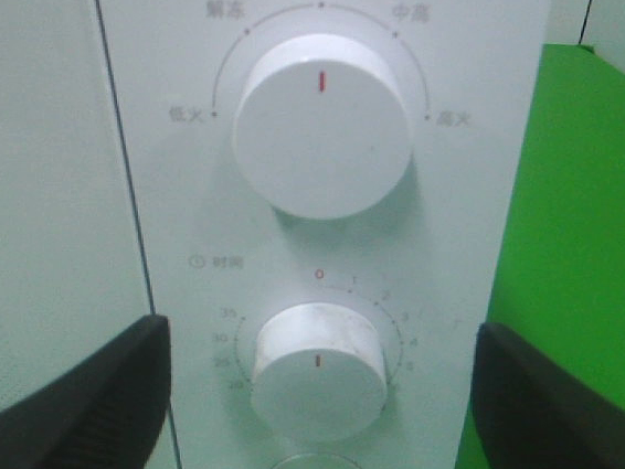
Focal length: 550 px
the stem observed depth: Can't see any stem.
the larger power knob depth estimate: 4.2 inches.
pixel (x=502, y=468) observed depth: 4.2 inches.
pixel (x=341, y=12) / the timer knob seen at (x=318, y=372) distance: 3.4 inches.
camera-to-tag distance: Not in the image.
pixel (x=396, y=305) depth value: 6.0 inches.
